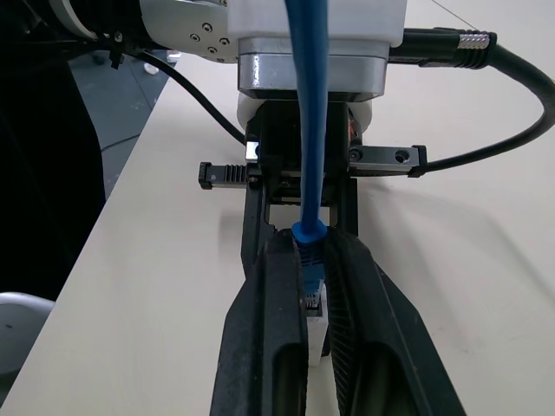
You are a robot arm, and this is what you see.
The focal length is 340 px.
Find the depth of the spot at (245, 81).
Around 9.0 centimetres.

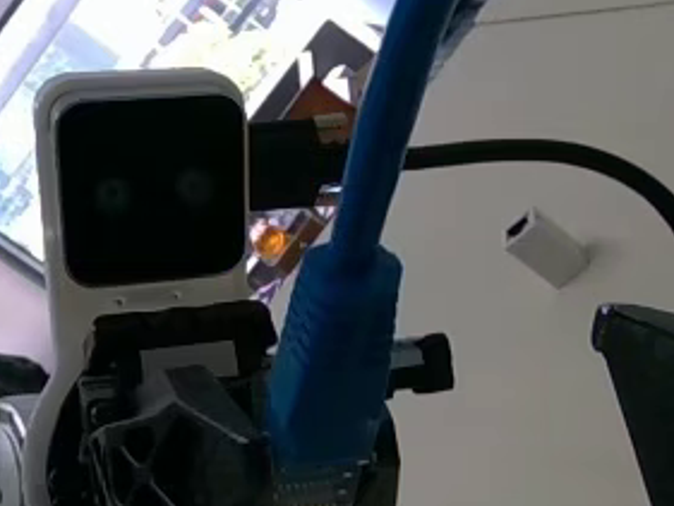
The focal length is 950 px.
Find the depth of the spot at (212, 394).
Around 13.8 centimetres.

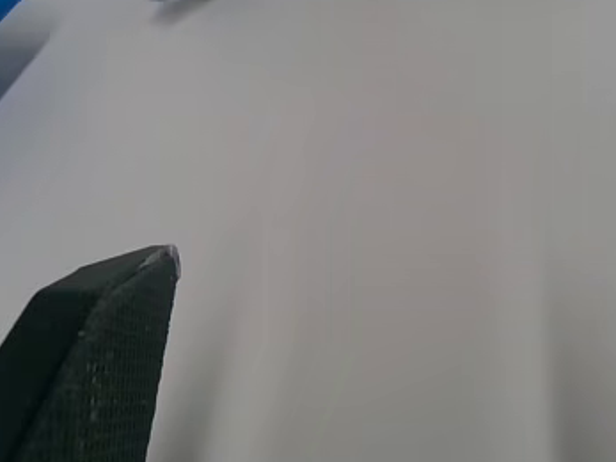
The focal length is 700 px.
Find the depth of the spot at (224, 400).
Around 16.8 centimetres.

